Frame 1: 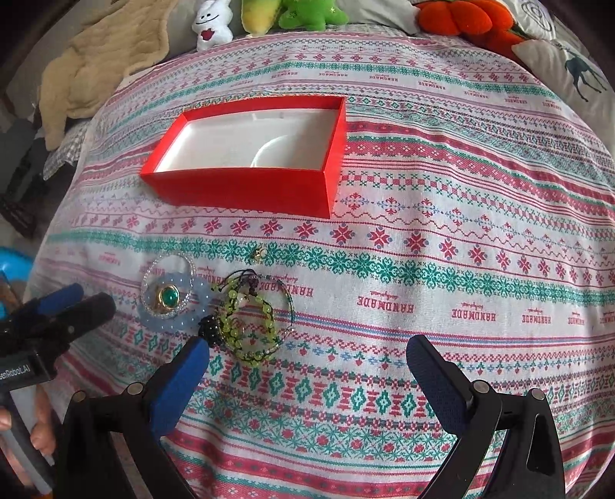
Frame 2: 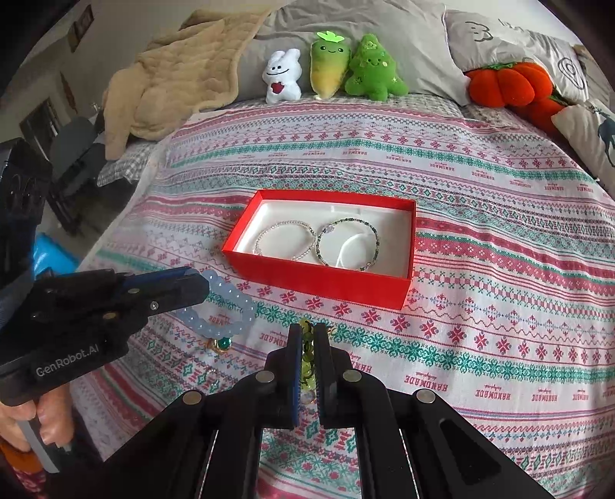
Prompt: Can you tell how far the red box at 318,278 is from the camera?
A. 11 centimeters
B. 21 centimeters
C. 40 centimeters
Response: B. 21 centimeters

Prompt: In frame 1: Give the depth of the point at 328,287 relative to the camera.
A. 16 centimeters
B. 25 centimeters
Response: A. 16 centimeters

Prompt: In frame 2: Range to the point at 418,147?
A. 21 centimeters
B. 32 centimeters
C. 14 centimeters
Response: B. 32 centimeters

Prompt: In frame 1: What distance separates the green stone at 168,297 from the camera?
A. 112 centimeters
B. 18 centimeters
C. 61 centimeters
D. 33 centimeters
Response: B. 18 centimeters

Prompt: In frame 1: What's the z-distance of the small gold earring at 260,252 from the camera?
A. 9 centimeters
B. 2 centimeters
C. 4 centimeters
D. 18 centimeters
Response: D. 18 centimeters

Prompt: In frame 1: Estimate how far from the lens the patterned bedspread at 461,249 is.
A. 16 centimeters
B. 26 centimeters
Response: A. 16 centimeters

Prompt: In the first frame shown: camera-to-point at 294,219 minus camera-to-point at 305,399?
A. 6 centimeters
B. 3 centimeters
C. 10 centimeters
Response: A. 6 centimeters

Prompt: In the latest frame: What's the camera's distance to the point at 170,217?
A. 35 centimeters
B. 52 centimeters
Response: A. 35 centimeters

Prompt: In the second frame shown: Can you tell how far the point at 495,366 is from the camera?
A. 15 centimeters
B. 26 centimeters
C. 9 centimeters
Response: A. 15 centimeters

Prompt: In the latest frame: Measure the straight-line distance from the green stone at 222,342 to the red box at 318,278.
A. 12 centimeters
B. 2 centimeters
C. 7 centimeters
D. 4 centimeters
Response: A. 12 centimeters

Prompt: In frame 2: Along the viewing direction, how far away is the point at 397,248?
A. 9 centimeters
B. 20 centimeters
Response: B. 20 centimeters

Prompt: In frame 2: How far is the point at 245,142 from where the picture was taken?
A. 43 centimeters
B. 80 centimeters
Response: A. 43 centimeters

